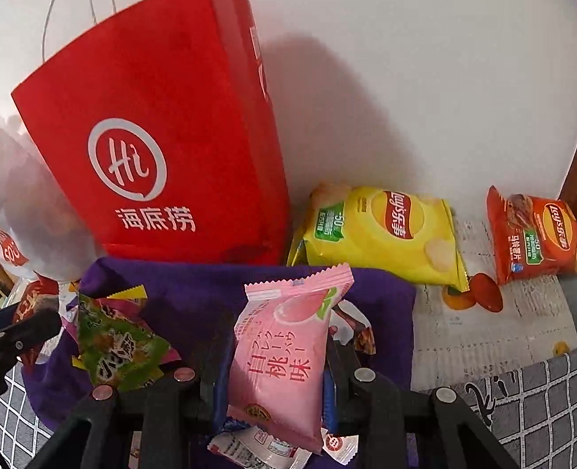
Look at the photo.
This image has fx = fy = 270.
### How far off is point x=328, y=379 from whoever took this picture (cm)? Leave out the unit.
7.7

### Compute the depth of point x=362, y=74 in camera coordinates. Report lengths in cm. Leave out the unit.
24.1

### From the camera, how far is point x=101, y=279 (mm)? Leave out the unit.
260

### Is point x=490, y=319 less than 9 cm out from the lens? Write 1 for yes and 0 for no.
0

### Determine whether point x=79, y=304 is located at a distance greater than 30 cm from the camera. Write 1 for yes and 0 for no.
0

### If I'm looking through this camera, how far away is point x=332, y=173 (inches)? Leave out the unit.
12.8

